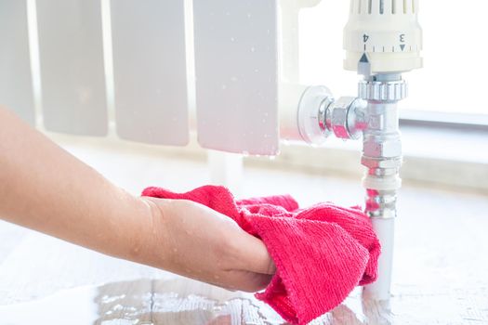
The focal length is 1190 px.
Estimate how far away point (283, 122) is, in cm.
88.0
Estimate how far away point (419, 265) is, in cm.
92.1
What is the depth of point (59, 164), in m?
0.738
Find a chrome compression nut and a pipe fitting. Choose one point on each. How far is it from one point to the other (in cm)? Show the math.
Chrome compression nut: pixel (382, 90), depth ≈ 80.1 cm
Pipe fitting: pixel (349, 118), depth ≈ 82.9 cm
Offset in the image plane ≈ 2.7 cm
Depth offset = 82.9 − 80.1 = 2.8 cm
Straight-line distance = √(offset in the image plane² + depth offset²) = √(2.7² + 2.8²) = 3.9 cm
